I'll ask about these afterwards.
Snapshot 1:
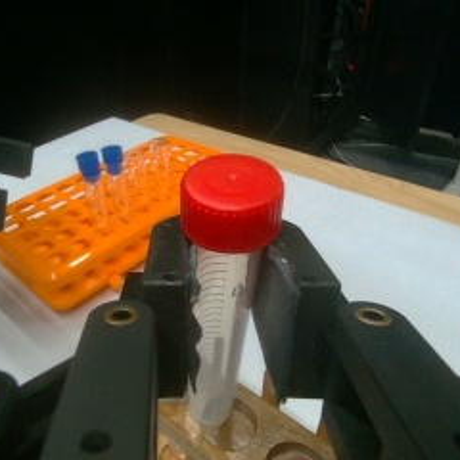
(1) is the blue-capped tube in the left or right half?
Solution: Left.
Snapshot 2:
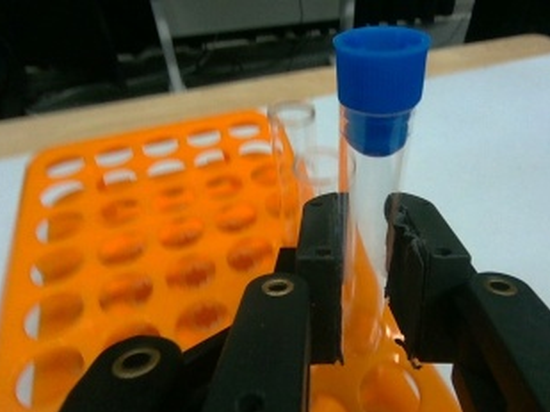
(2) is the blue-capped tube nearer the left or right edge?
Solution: Right.
